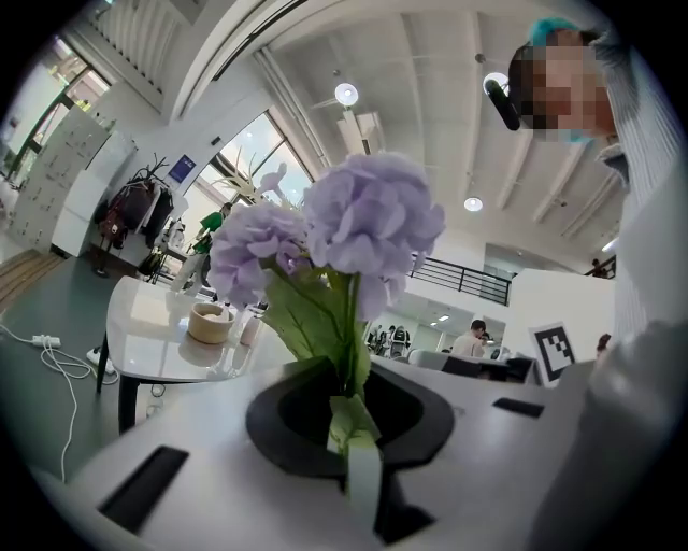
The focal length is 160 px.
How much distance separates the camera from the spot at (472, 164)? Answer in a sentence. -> The spot at (472, 164) sits 3.51 metres from the camera.
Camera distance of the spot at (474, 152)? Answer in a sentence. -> Relative to the camera, the spot at (474, 152) sits at a depth of 3.18 metres.
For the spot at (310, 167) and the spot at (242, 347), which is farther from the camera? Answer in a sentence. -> Of the spot at (310, 167) and the spot at (242, 347), the one farther from the camera is the spot at (310, 167).
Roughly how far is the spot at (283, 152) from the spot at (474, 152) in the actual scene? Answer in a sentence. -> Between the spot at (283, 152) and the spot at (474, 152), the distance is 5.39 metres.
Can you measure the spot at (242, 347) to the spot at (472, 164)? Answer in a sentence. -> The 3D distance between the spot at (242, 347) and the spot at (472, 164) comes to 6.29 metres.
